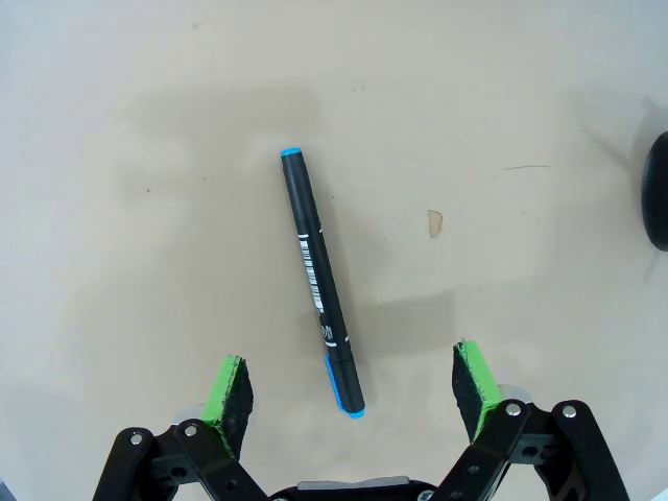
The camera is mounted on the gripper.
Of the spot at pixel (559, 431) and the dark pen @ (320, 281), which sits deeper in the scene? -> The dark pen @ (320, 281) is deeper.
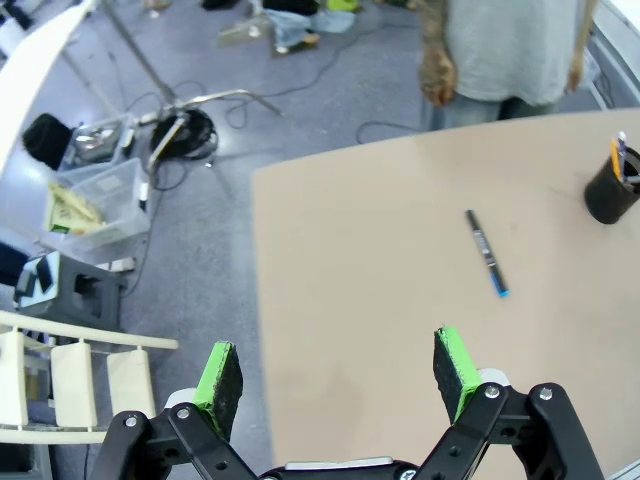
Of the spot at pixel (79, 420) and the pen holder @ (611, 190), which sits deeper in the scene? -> The spot at pixel (79, 420) is deeper.
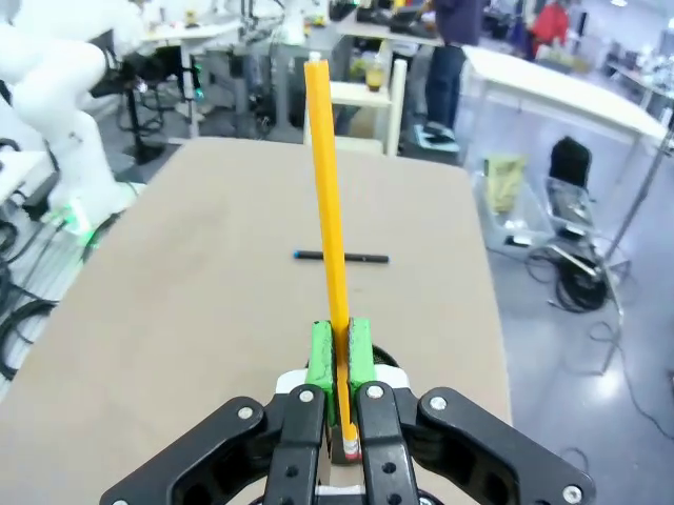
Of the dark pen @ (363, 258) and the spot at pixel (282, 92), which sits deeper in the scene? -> The spot at pixel (282, 92) is deeper.
